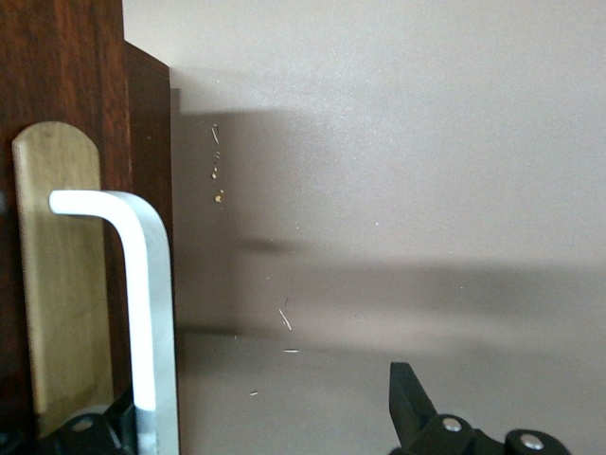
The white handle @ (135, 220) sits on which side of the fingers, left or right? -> left
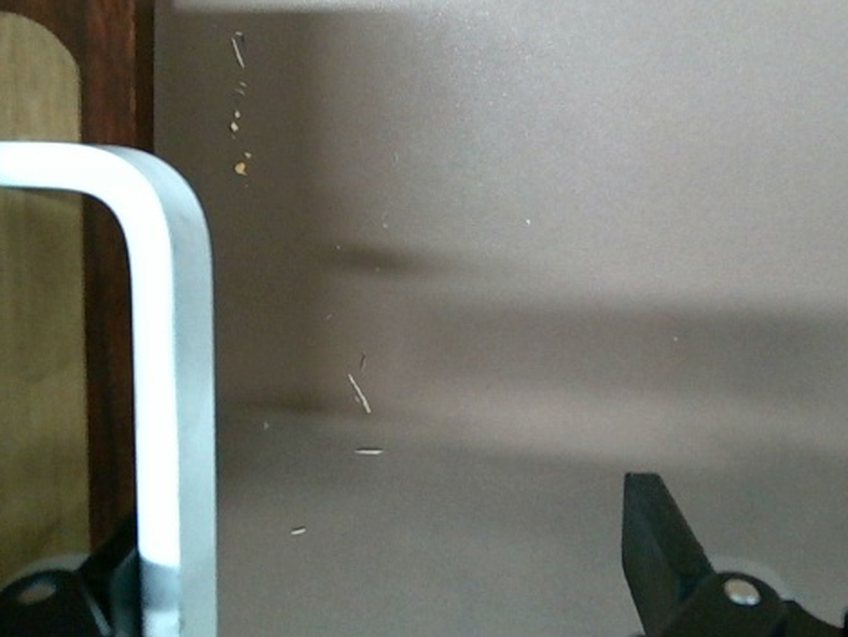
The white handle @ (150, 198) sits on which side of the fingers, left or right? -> left
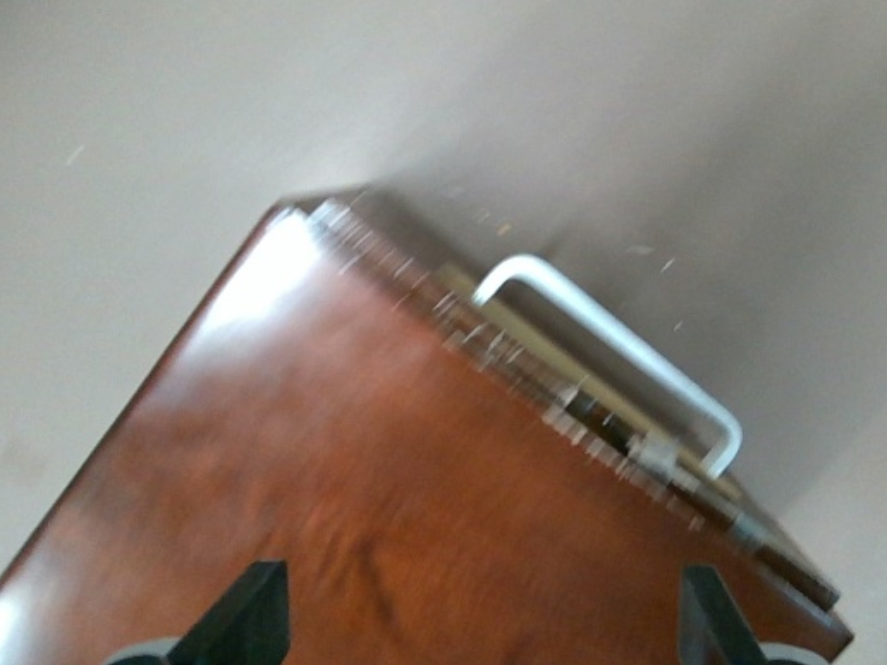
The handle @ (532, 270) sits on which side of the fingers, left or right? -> right
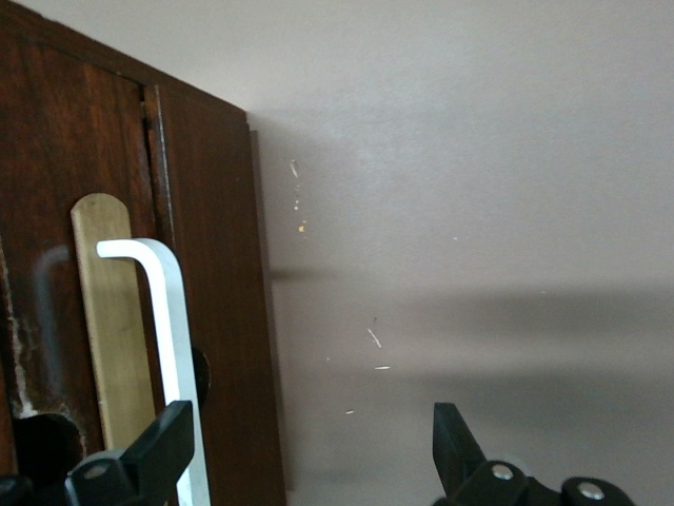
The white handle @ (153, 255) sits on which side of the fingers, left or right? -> left
